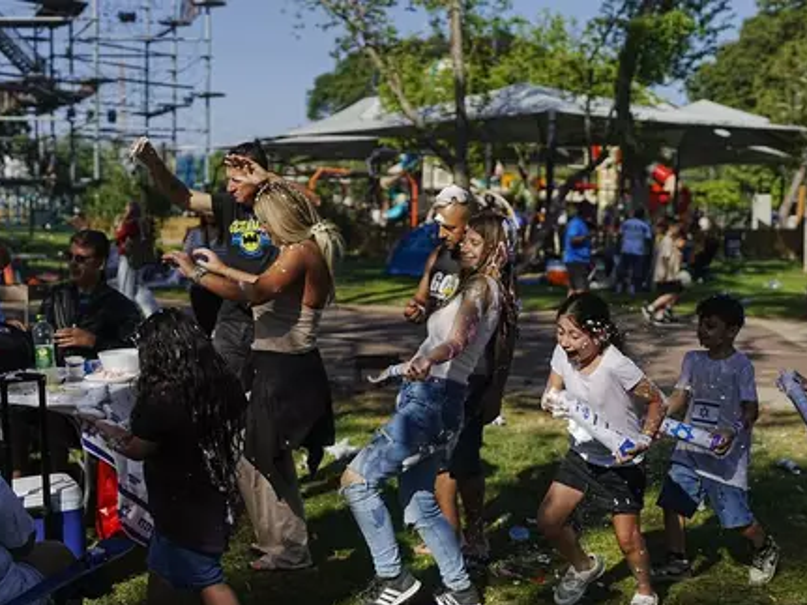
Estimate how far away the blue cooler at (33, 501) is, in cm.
464.8
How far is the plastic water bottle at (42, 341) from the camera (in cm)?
587.9
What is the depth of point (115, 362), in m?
5.54
